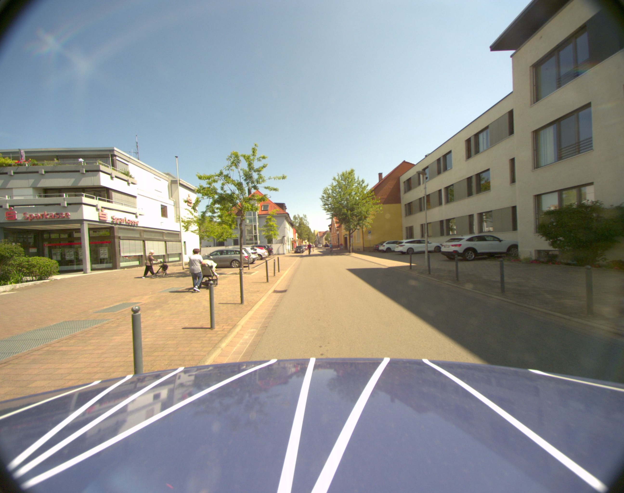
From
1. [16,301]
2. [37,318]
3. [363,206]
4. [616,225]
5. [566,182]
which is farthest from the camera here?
[363,206]

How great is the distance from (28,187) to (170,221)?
974 centimetres

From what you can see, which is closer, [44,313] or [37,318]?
[37,318]

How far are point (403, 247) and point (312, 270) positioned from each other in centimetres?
1154

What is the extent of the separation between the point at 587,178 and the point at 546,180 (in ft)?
5.27

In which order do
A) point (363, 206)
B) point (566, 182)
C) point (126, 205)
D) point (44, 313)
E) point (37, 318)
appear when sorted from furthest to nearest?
point (363, 206), point (126, 205), point (566, 182), point (44, 313), point (37, 318)

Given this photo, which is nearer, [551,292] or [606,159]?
[551,292]

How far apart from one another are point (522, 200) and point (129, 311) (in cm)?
1792

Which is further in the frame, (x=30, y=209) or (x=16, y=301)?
(x=30, y=209)

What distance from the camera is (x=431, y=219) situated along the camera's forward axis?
82.4ft

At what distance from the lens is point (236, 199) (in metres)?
11.8

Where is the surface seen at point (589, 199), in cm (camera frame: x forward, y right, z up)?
(942, 1186, 213)

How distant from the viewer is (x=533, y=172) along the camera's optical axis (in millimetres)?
11198

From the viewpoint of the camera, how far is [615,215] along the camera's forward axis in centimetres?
738

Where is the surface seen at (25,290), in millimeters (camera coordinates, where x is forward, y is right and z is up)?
(10204, -13403, -1945)

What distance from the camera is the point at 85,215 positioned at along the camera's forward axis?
13953 millimetres

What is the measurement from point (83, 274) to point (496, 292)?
76.4 ft

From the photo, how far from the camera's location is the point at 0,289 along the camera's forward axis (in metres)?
9.55

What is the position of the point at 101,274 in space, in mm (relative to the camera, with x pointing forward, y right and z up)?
(14237, -13776, -1671)

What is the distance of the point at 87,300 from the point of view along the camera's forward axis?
7.36m

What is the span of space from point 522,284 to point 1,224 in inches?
1066

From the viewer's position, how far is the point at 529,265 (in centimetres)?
1027

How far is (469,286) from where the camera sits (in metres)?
7.35
